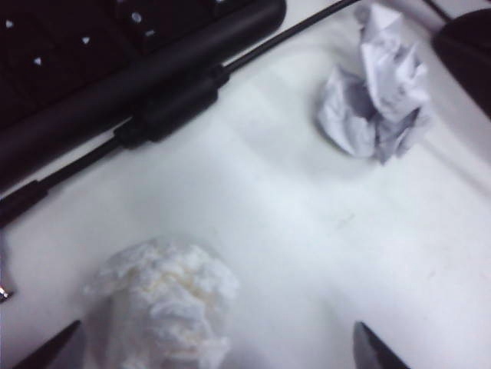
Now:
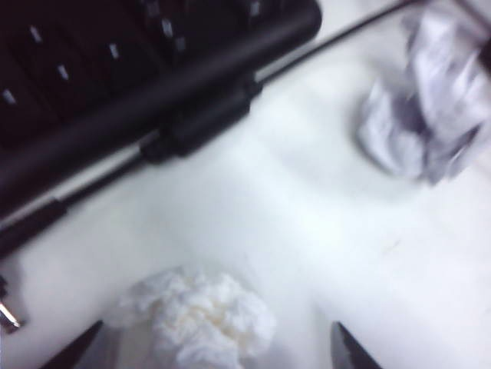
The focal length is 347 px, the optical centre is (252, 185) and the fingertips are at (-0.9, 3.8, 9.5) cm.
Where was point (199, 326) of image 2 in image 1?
[171, 288]
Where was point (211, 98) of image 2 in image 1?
[180, 86]
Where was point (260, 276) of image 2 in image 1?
[228, 247]
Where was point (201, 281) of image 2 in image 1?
[172, 250]
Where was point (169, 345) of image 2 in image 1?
[144, 305]
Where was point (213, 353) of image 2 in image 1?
[182, 308]
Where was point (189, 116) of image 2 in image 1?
[159, 102]
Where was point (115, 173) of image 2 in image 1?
[91, 157]
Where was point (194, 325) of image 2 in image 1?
[166, 288]
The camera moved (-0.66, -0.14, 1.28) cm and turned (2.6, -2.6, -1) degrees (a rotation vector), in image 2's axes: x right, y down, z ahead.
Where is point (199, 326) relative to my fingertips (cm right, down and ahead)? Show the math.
Same point in image 1: (171, 288)
Lens distortion: small
With the camera's turn undone = (171, 288) rotated by (-2.6, 2.6, 1) degrees = (184, 303)
Parallax in y = 303 - 326 = -23 px
Pixels from centre = 303 - 185 = 118 px
Depth = (focal length * move down - pixels from centre * move ahead) / parallax = (347 * (-0.14) - 118 * 1.28) / (-23) = (-48.58 - 151.04) / (-23) = -199.62 / (-23) = 8.7 cm
Right of the camera = (x - centre x) * depth / focal length = (199 - 252) * 8.7 / 347 = -1.3 cm
Down from the camera = (y - centre y) * depth / focal length = (326 - 185) * 8.7 / 347 = 3.5 cm
From the fingertips = (right, down, depth) - fingertips = (-1.3, 3.5, 8.7) - (-0.9, 3.8, 9.5) = (-0.4, -0.3, -0.8) cm
Between the fingers? yes
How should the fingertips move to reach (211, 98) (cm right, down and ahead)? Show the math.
Same point in image 1: (180, 86)
Lens distortion: small
With the camera's turn undone = (180, 86) rotated by (-2.6, 2.6, 1) degrees = (199, 102)
Parallax in x = 199 - 211 = -12 px
Pixels from centre = 199 - 252 = -53 px
Depth = (focal length * move right - pixels from centre * move ahead) / parallax = (347 * (-0.66) - (-53) * 1.28) / (-12) = (-229.02 - (-67.84)) / (-12) = -161.18 / (-12) = 13.4 cm
Right of the camera = (x - centre x) * depth / focal length = (211 - 252) * 13.4 / 347 = -1.6 cm
Down from the camera = (y - centre y) * depth / focal length = (98 - 185) * 13.4 / 347 = -3.4 cm
From the fingertips = (right, down, depth) - fingertips = (-1.6, -3.4, 13.4) - (-0.9, 3.8, 9.5) = (-0.7, -7.2, 3.9) cm
Between the fingers? no
